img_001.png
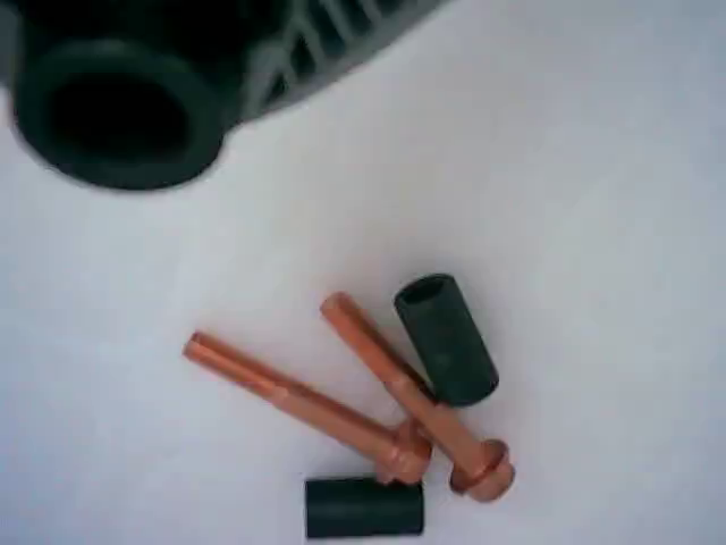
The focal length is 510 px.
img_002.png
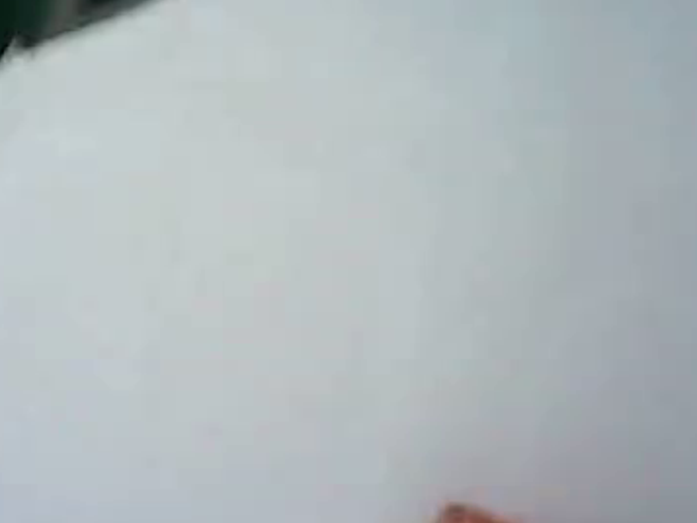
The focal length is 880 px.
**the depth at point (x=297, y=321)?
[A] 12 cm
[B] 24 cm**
[B] 24 cm

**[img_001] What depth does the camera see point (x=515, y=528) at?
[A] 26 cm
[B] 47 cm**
[A] 26 cm

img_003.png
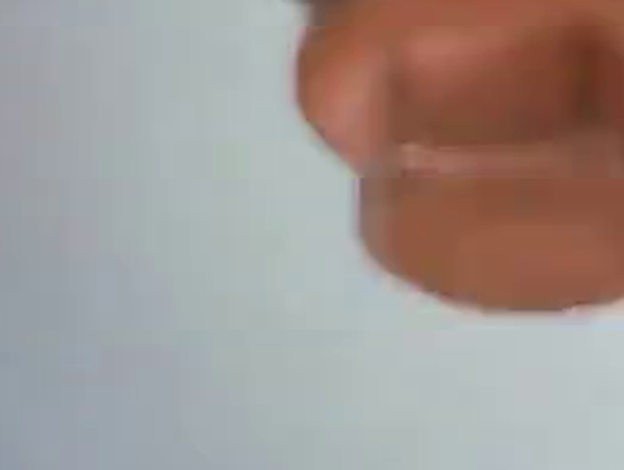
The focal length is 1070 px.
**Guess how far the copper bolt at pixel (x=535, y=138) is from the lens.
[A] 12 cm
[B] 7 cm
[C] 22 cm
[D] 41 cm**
[B] 7 cm

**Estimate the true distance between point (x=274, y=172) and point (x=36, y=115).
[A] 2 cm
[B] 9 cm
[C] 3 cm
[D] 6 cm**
[D] 6 cm

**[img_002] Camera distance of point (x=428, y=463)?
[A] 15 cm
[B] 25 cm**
[B] 25 cm

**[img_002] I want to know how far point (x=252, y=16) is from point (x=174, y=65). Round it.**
2 cm

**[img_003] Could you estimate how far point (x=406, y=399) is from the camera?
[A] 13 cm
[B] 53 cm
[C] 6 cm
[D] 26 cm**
[D] 26 cm

